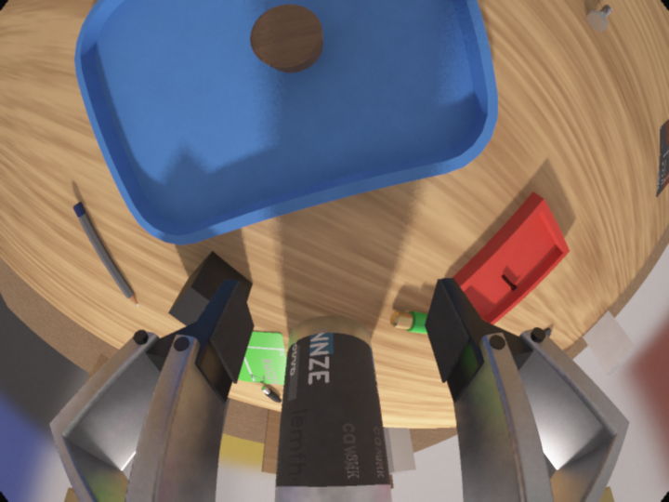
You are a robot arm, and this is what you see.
Along the viewing direction, how far away is the plug at <409, 321>?
(A) 8 centimeters (B) 4 centimeters (C) 32 centimeters (D) 16 centimeters
D
Taking depth into account, what's the distance between the plug at <409, 321> and the card at <265, 359>?
(A) 12 centimeters (B) 3 centimeters (C) 7 centimeters (D) 4 centimeters
A
How far back from the lens is the cube at <204, 288>?
(A) 24 centimeters (B) 17 centimeters (C) 12 centimeters
C
camera to the card at <265, 359> distance pls
(A) 20 centimeters (B) 44 centimeters
A
What's the distance to the tray at <268, 127> from the camera position?
(A) 22 centimeters (B) 10 centimeters
B
Need depth of the spot at <161, 138> from the camera.
(A) 19 centimeters (B) 10 centimeters (C) 5 centimeters
B
Where along the depth axis is the bottle at <331, 416>, counting from the camera?
(A) 11 centimeters (B) 20 centimeters
A
The bolt at <509, 283> is how far from the camera?
(A) 15 centimeters (B) 32 centimeters
A
